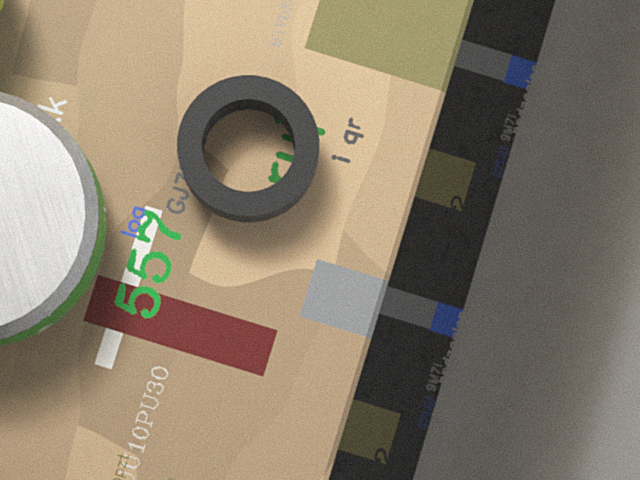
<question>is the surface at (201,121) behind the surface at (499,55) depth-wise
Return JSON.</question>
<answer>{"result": false}</answer>
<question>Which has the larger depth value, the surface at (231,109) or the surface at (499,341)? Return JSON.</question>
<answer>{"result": "surface at (499,341)"}</answer>
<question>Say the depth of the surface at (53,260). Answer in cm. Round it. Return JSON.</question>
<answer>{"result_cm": 51}</answer>
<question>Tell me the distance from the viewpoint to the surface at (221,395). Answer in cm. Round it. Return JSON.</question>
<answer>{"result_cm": 55}</answer>
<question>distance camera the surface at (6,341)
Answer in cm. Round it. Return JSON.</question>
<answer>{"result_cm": 53}</answer>
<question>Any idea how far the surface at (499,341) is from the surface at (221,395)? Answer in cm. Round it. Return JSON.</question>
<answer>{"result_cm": 62}</answer>
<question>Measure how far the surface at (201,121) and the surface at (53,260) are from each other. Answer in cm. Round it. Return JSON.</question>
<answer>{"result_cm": 7}</answer>
